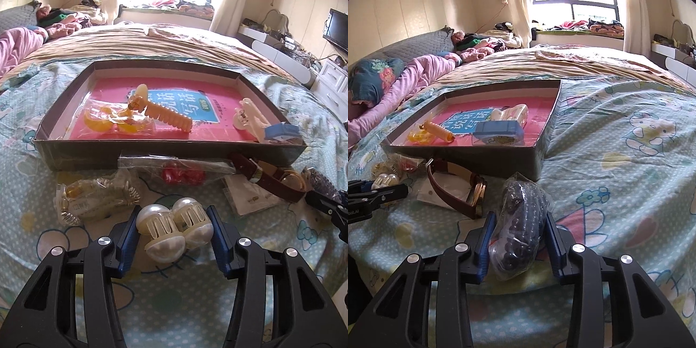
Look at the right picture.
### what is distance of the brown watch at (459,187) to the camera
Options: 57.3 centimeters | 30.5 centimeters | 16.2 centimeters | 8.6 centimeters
16.2 centimeters

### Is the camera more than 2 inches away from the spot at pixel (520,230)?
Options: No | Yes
Yes

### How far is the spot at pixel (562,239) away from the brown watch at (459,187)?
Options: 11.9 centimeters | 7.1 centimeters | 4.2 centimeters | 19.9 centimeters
11.9 centimeters

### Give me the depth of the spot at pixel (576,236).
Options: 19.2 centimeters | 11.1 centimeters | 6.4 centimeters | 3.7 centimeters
11.1 centimeters

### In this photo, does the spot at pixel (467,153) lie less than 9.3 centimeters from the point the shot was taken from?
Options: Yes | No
No

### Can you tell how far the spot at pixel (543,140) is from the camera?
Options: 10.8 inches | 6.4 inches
6.4 inches

